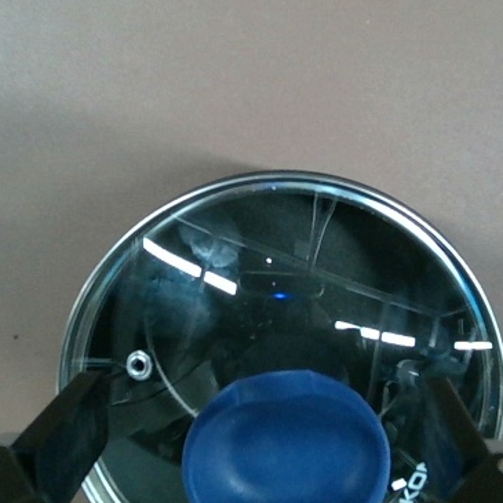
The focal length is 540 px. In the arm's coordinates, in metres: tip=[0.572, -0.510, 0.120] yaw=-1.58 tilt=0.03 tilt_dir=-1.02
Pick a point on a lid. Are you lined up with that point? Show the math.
Lid: at (263, 272)
Where the gripper would land: (264, 407)
Offset right in the picture ≈ -0.002 m
Offset up in the picture ≈ 0.027 m
Picture right, in the arm's axes = (cos(yaw), sin(yaw)) = (cos(-1.58), sin(-1.58)) = (-0.009, -1.000)
Picture up, in the arm's axes = (-sin(yaw), cos(yaw)) = (1.000, -0.009)
Move = offset right * picture right + offset up * picture up = -0.002 * (-0.009, -1.000) + 0.027 * (1.000, -0.009) = (0.027, 0.002) m
Target = tip + move = (0.572, -0.510) + (0.027, 0.002) = (0.599, -0.508) m
Distance to move = sqrt(0.027^2 + 0.002^2) = 0.027 m
Lined up (within 0.02 m)? 0.027 >= 0.02, so no
